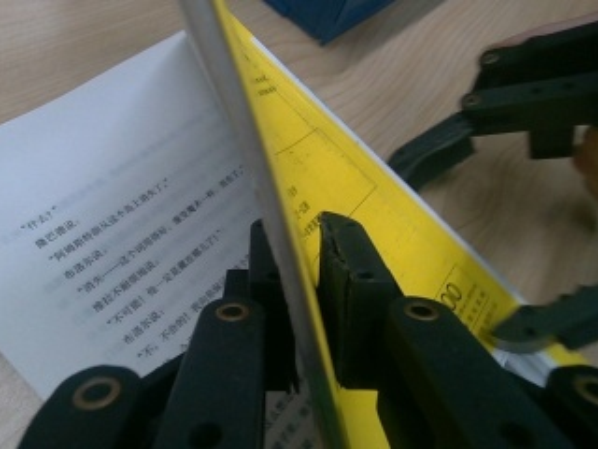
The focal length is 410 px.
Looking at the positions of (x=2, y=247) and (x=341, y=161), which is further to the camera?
(x=341, y=161)

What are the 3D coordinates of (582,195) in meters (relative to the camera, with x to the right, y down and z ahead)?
(0.164, -0.017, 0.251)

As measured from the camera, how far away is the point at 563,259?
220 mm

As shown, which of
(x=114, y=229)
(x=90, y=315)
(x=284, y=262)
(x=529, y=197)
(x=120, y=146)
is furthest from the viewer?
(x=529, y=197)

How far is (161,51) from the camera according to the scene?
18.3 centimetres

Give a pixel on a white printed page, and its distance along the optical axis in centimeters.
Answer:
[98, 225], 12.9 centimeters

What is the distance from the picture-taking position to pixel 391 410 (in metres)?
0.071

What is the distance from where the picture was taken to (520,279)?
0.202 meters

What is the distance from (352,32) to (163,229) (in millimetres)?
175

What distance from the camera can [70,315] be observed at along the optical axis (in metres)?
0.116

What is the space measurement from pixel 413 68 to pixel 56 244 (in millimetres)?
217

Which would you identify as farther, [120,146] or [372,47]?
[372,47]

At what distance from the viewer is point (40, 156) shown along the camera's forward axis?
0.462 feet

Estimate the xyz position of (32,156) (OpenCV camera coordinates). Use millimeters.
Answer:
(-98, -25, 140)

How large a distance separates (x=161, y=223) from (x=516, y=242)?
0.173 metres

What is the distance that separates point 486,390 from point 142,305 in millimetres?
96

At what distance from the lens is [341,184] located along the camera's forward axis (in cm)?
16.8

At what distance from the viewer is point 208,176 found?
16.1cm
